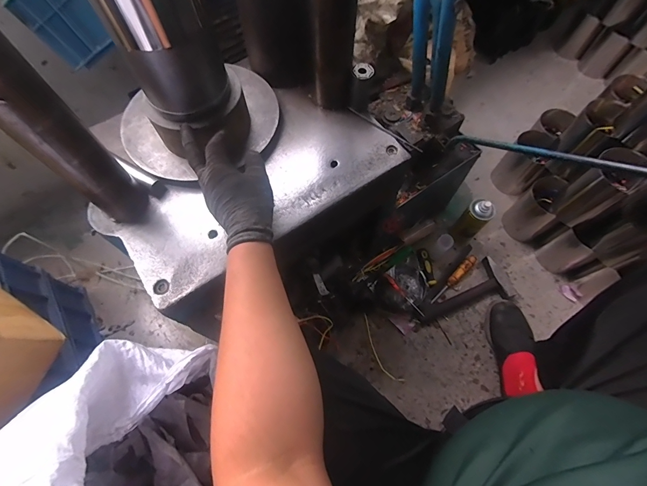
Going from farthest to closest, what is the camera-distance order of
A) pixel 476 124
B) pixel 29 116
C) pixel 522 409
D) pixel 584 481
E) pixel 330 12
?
pixel 476 124 → pixel 330 12 → pixel 522 409 → pixel 29 116 → pixel 584 481

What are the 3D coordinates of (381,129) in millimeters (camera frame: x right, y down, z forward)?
(102, -200, 570)

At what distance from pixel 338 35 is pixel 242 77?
0.665 feet

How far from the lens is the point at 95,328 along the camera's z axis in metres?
0.84

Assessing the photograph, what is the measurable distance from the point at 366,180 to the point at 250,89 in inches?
10.76

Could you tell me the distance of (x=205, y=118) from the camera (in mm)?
458

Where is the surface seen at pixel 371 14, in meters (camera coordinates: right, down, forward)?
(0.101, -0.480, 0.681)

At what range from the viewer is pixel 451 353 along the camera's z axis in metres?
0.83

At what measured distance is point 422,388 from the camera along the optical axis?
2.602ft

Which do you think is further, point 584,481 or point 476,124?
point 476,124

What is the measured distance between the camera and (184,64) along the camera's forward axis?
41.2 centimetres

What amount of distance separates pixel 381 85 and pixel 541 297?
2.301ft

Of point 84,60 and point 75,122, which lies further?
point 84,60

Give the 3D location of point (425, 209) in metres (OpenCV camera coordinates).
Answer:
(0.299, -0.098, 0.949)

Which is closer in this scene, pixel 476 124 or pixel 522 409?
pixel 522 409

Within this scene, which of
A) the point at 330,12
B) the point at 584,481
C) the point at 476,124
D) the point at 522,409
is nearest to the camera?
the point at 584,481

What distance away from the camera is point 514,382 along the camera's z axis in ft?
2.37

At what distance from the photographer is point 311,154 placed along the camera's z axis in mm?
550

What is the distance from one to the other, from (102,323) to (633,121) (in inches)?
54.42

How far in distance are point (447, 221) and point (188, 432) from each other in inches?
33.58

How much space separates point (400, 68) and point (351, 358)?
723 millimetres

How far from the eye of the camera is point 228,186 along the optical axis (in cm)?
40.5

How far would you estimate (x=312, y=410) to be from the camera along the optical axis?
323 millimetres
